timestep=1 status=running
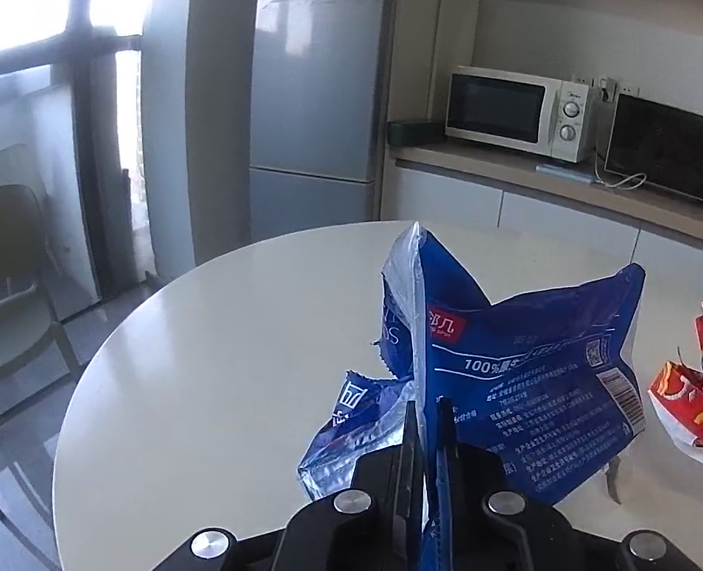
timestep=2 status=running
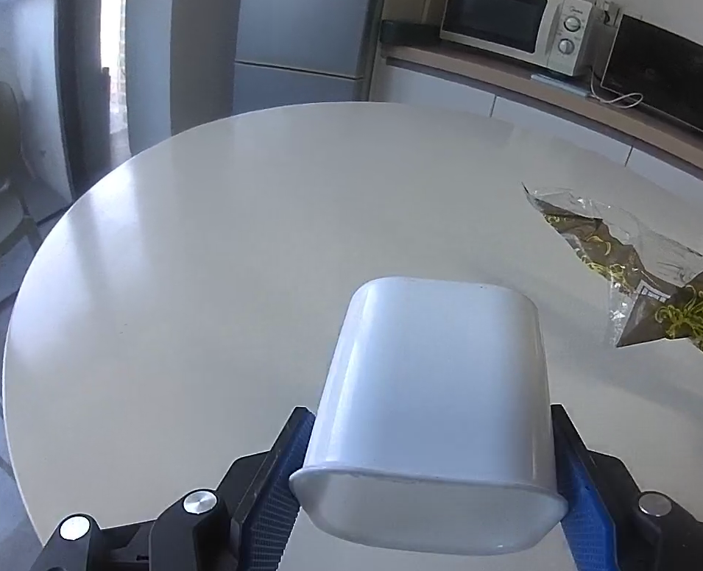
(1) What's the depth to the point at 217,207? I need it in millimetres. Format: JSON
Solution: {"result_mm": 365}
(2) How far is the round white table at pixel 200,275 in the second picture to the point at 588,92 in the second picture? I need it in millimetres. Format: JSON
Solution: {"result_mm": 1154}
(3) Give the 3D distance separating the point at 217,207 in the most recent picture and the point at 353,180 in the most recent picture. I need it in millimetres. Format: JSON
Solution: {"result_mm": 135}
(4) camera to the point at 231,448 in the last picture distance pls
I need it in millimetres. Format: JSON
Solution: {"result_mm": 193}
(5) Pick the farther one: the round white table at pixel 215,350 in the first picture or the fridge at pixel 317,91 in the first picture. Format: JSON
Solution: {"result": "fridge"}
